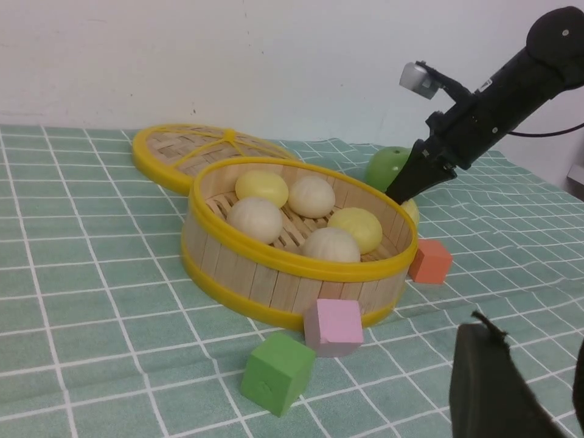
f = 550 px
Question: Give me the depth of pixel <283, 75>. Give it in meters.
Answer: about 0.821 meters

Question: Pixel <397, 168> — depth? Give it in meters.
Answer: about 0.716 meters

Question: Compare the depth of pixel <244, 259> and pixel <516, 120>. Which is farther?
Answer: pixel <516, 120>

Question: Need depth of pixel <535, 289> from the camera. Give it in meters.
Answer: about 0.603 meters

